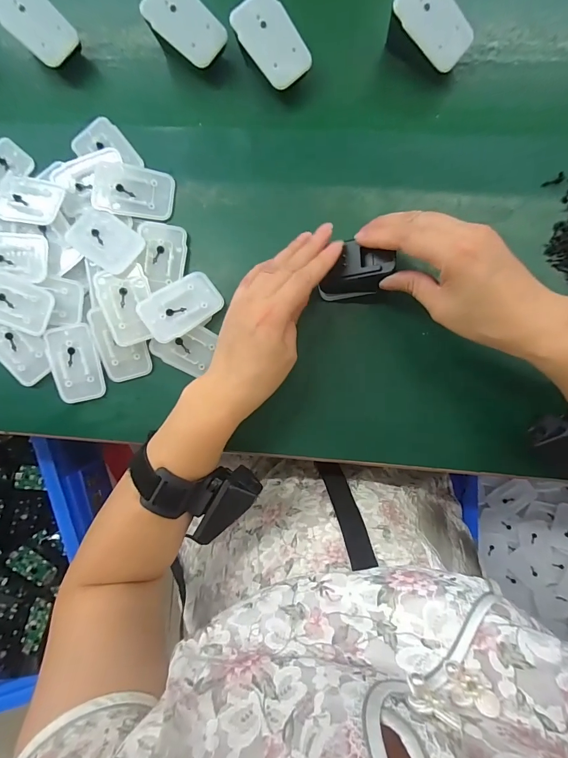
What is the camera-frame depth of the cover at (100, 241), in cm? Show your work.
Opposite edges: (76, 219), (133, 263)
Real size across the view ~ 6.3 cm
Size in the image = sqrt((133 - 76)**2 + (263 - 219)**2) = 72 px
Focal length ~ 360 px
Depth = focal length * real size / size in the image = 360 * 6.3 / 72 = 31.5 cm
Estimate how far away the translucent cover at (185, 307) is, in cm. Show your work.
Opposite edges: (146, 327), (216, 288)
Real size across the view ~ 7.1 cm
Size in the image = sqrt((216 - 146)**2 + (327 - 288)**2) = 80 px
Depth = focal length * real size / size in the image = 360 * 7.1 / 80 = 31.9 cm
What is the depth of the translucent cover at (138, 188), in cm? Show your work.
Opposite edges: (92, 184), (174, 197)
Real size across the view ~ 7.4 cm
Size in the image = sqrt((174 - 92)**2 + (197 - 184)**2) = 83 px
Depth = focal length * real size / size in the image = 360 * 7.4 / 83 = 32.1 cm
